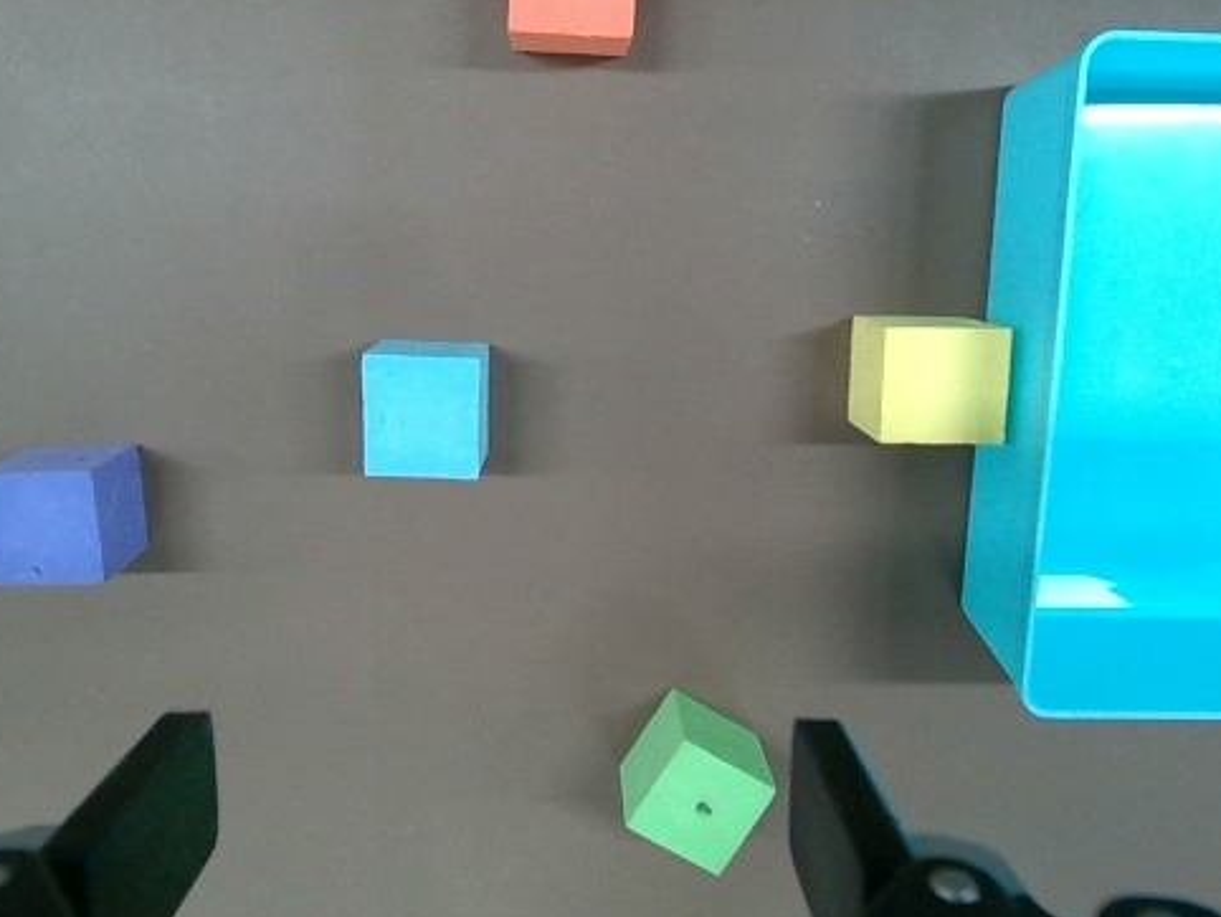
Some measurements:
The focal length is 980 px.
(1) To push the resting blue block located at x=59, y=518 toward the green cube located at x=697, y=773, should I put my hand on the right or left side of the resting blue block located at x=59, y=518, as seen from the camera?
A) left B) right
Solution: A
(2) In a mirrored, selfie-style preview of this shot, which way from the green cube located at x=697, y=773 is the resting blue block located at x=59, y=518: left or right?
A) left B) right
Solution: B
